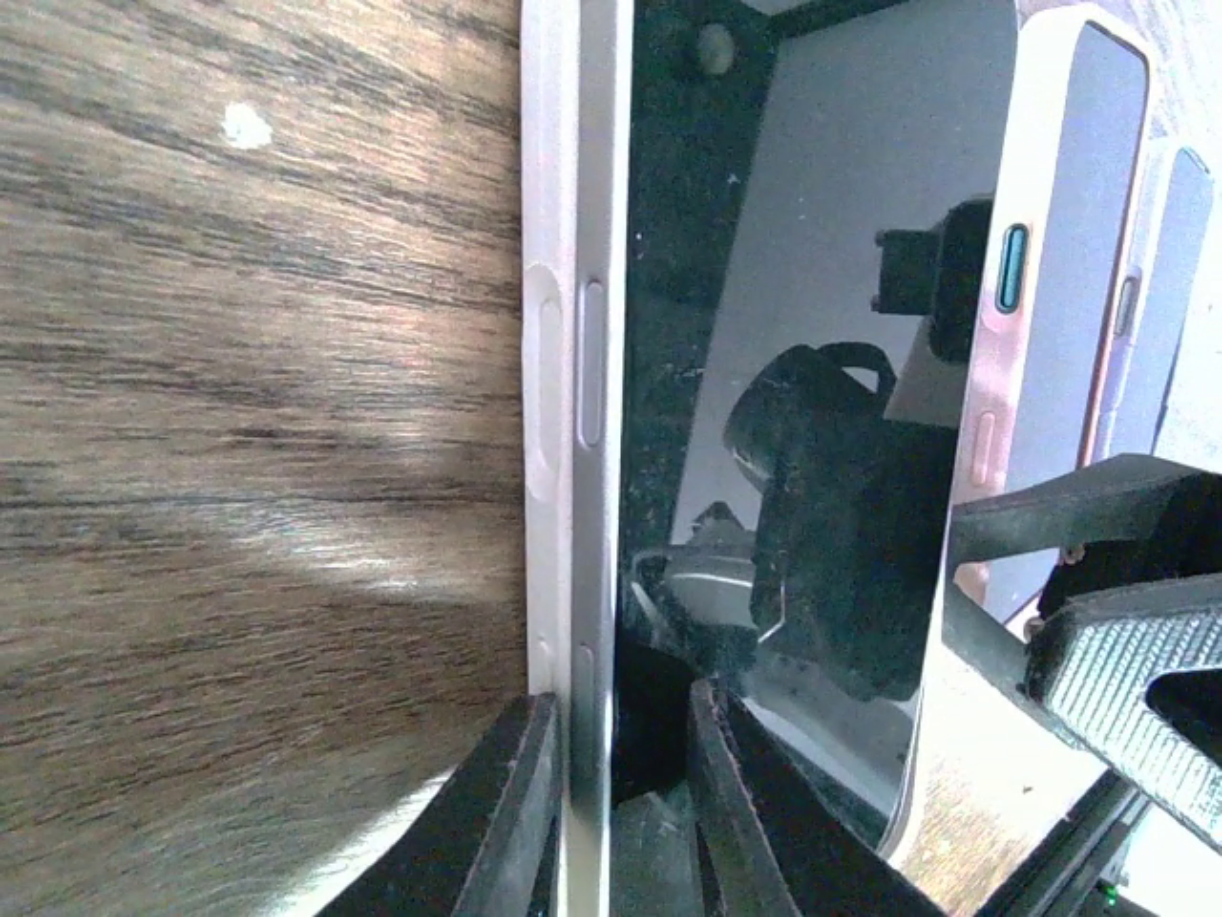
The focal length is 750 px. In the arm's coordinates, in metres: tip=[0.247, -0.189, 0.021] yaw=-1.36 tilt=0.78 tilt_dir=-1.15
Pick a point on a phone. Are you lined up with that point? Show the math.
Phone: pixel (1177, 190)
Where the gripper would land, going straight down: (623, 737)
Error right in the picture ≈ 0.246 m
Error up in the picture ≈ 0.075 m
Picture right, in the arm's axes = (cos(yaw), sin(yaw)) = (cos(-1.36), sin(-1.36)) = (0.209, -0.978)
Picture up, in the arm's axes = (-sin(yaw), cos(yaw)) = (0.978, 0.209)
Move = error right * picture right + error up * picture up = 0.246 * (0.209, -0.978) + 0.075 * (0.978, 0.209) = (0.125, -0.225) m
Goal = tip + move = (0.247, -0.189) + (0.125, -0.225) = (0.372, -0.414) m
Distance to move = sqrt(0.125^2 + (-0.225)^2) = 0.257 m
Lined up (within 0.02 m)? 0.257 >= 0.02, so no
